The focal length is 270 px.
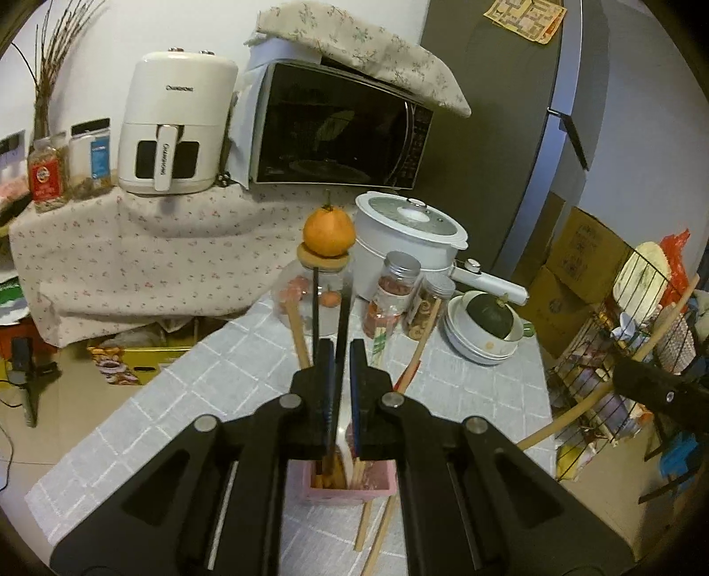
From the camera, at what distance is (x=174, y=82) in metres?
0.316

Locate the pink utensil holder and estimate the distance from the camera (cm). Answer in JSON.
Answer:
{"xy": [350, 481], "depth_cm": 20.6}

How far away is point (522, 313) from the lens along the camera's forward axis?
106.0cm

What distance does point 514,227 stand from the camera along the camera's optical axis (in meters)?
0.653

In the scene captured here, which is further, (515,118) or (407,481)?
(515,118)

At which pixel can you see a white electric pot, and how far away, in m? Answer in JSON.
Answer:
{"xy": [407, 239], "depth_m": 0.438}

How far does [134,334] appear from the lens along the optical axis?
44.7 centimetres

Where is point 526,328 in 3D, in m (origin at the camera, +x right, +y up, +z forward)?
(0.390, -0.104, 0.475)

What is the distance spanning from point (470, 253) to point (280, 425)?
0.840m

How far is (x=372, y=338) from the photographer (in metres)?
0.461

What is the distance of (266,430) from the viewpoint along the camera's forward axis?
2.55 inches

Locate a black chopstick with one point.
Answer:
[342, 323]

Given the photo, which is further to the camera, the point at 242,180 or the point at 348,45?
the point at 242,180

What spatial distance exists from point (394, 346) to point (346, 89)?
0.502 m

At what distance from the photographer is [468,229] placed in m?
0.778

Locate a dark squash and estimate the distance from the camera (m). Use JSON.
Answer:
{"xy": [489, 317], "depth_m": 0.426}

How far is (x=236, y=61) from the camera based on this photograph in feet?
1.649

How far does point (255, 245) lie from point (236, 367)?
32.4 cm

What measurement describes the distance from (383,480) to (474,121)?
35.39 inches

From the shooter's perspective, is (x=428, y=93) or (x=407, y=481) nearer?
(x=407, y=481)

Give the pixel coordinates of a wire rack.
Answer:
(620, 354)

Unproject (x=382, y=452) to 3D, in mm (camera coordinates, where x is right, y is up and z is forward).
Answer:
(11, -50, 66)
